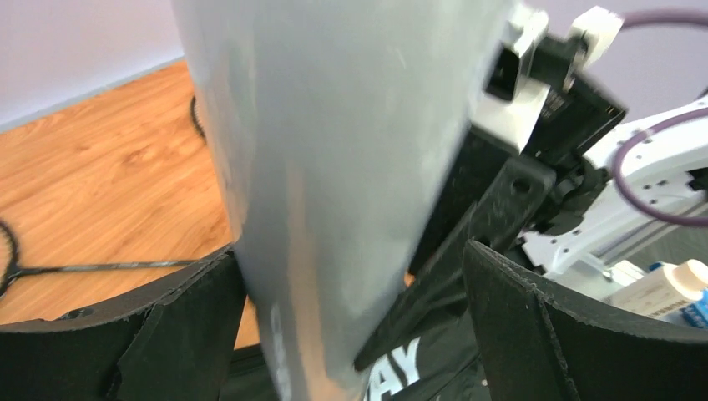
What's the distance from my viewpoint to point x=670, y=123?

321 mm or so.

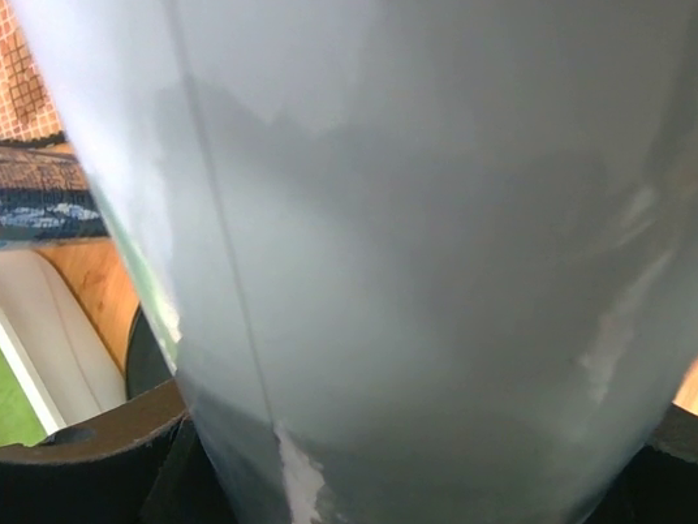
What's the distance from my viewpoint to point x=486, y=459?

60 mm or so.

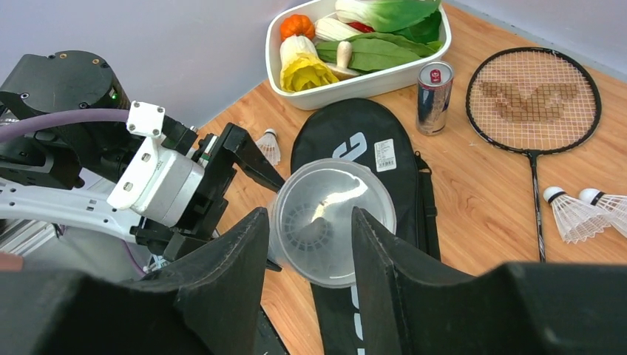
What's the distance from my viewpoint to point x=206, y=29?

658 mm or so.

